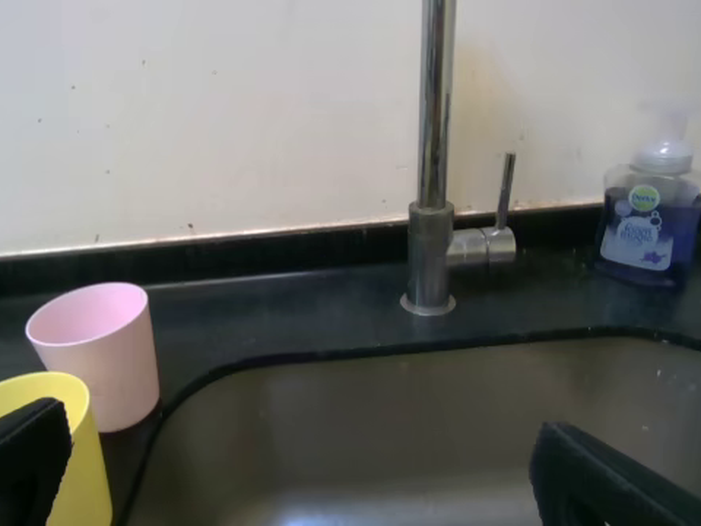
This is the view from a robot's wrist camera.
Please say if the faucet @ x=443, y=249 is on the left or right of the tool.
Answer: right
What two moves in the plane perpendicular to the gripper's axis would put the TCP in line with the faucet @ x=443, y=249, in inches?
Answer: right by 4 inches / down by 4 inches
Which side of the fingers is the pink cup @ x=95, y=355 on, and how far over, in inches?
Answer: left by 5 inches
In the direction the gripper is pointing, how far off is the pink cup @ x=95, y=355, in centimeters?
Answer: 16 centimeters
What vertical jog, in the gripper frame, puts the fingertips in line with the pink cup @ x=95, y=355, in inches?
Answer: down by 4 inches
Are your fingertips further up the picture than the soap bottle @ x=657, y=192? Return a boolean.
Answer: false
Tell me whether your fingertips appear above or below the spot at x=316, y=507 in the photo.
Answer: above
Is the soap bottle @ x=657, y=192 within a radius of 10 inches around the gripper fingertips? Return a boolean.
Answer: false
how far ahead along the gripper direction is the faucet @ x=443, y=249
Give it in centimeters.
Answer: 29 centimeters
